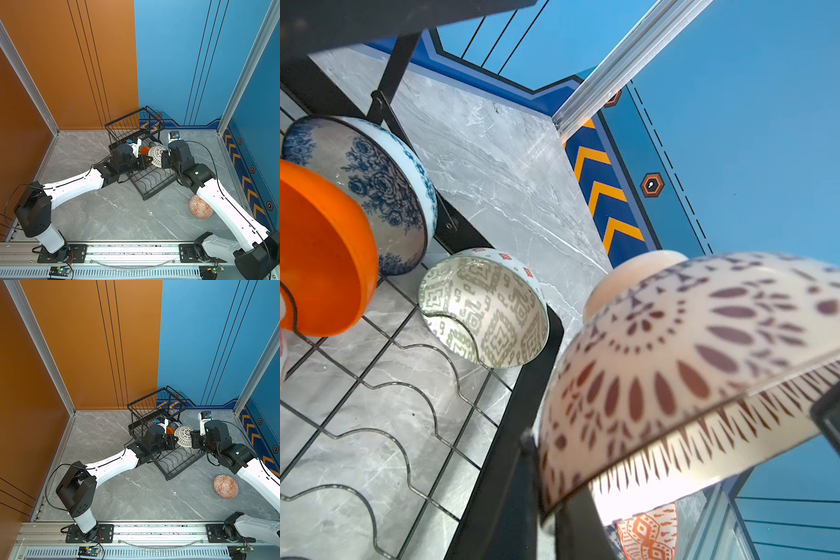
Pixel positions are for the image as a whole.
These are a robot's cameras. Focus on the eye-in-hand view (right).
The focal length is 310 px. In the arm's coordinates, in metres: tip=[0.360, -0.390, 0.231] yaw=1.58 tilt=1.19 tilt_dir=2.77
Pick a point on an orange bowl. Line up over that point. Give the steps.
Orange bowl: at (295, 242)
Where the gripper would land: (342, 480)
Error right in the picture ≈ -0.081 m
Error up in the picture ≈ 0.123 m
Picture right, in the arm's axes = (cos(yaw), sin(yaw)) = (cos(1.58), sin(1.58)) = (-0.009, 1.000)
Picture up, in the arm's axes = (-sin(yaw), cos(yaw)) = (-1.000, -0.009)
Move = error right * picture right + error up * picture up = -0.081 * (-0.009, 1.000) + 0.123 * (-1.000, -0.009) = (-0.122, -0.082) m
New position = tip + move = (0.360, -0.390) + (-0.122, -0.082) = (0.238, -0.472) m
Distance to move = sqrt((-0.122)^2 + (-0.082)^2) = 0.147 m
Already lined up (within 0.02 m)? 0.147 >= 0.02, so no
